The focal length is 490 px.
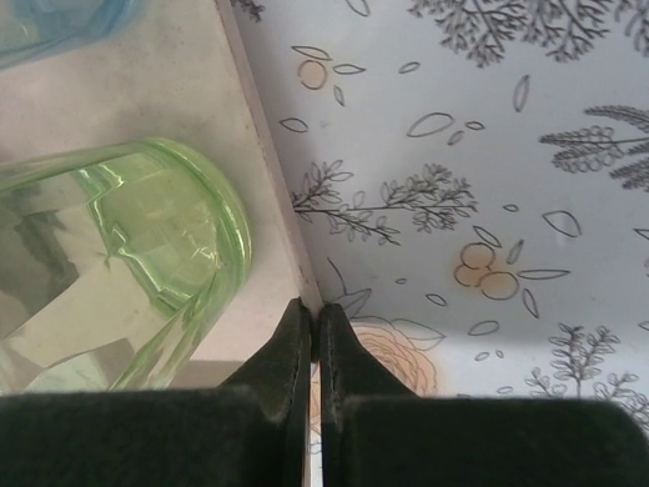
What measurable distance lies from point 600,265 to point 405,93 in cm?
6.2

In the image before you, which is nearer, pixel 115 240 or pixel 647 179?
pixel 647 179

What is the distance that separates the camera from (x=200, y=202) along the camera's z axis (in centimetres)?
14.7

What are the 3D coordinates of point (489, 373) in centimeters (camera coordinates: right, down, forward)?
(4.7, 3.7, 14.0)

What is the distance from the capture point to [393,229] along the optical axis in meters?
0.132

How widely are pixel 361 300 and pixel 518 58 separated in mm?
77

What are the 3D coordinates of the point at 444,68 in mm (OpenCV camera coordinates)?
(27, -39, 110)

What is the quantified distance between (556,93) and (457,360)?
0.077 m

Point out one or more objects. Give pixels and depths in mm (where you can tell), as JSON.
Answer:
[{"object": "tray", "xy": [174, 90], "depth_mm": 140}, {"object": "tall green glass", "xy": [161, 221]}]

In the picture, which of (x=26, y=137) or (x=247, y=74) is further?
(x=26, y=137)

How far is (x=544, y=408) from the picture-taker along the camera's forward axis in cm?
3.4

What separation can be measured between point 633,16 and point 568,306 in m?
0.066

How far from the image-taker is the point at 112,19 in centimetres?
13.6

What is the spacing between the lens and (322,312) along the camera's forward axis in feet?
0.440

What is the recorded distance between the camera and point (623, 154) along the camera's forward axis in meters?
0.104

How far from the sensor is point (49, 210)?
0.486 ft

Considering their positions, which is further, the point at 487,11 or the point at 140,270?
the point at 140,270

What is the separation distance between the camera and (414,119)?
11.8cm
